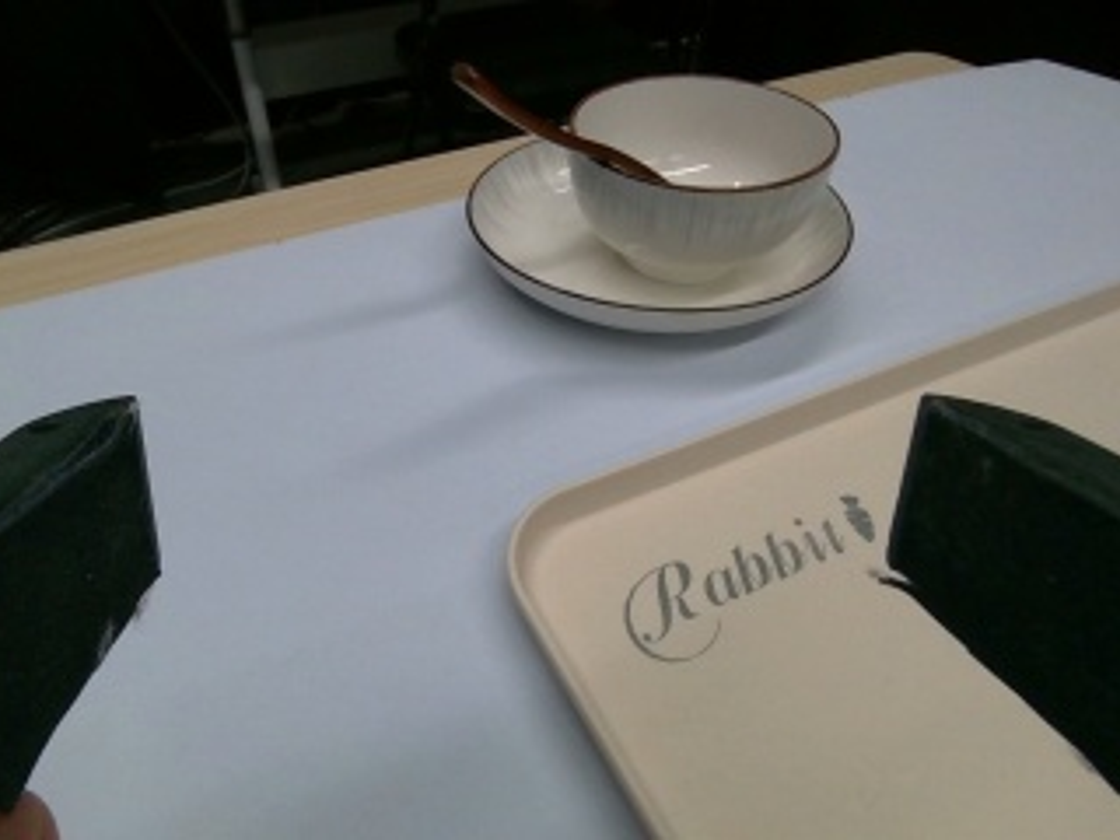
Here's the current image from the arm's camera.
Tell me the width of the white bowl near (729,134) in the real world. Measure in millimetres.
102 mm.
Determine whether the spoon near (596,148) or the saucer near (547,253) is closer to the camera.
The spoon.
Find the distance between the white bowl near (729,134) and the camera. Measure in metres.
0.369 m.
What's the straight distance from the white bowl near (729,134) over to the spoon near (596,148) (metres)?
0.106 m.
